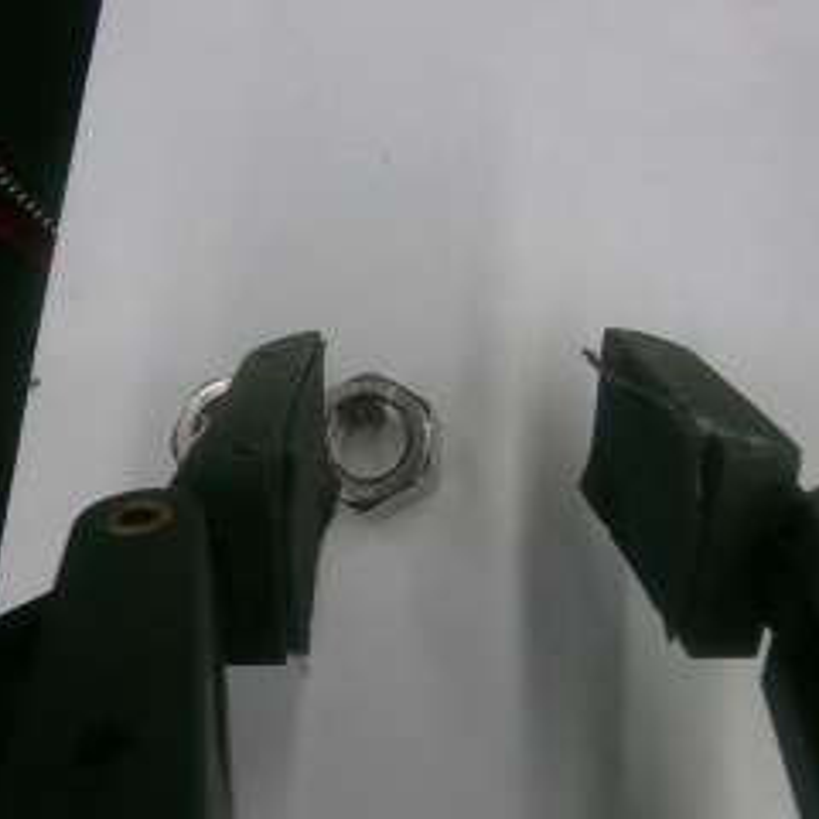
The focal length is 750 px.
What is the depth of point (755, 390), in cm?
12.1
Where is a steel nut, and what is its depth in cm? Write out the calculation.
Position in the image: (370, 400)
Endpoints: (380, 377), (380, 513)
Size in the image = 513 - 377 = 136 px
True size: about 2.1 cm
Depth = focal length * true size / size in the image = 750 * 2.1 / 136 = 11.6 cm
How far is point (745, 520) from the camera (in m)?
0.074
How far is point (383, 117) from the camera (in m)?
0.147
